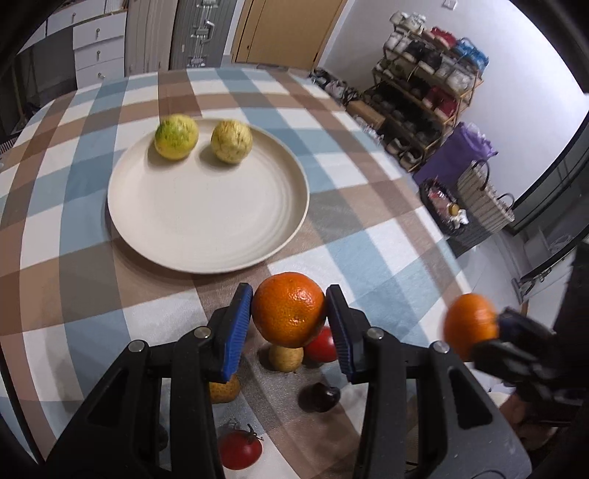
From where the picture was taken, the spot at pixel 367,147 is about 453 mm away.
The front-to-back separation from the spot at pixel 237,339 back to the spot at pixel 318,200 is 229 mm.
In the real scene, the spot at pixel 208,213 and the spot at pixel 199,296 are separated by 96 mm, point to point.
Looking through the camera, the spot at pixel 278,393 is about 170 mm away.
Looking at the spot at pixel 199,296 and the spot at pixel 408,335, the one further back is the spot at pixel 408,335.
As far as I can tell, the spot at pixel 208,213 is 247 mm from the camera.
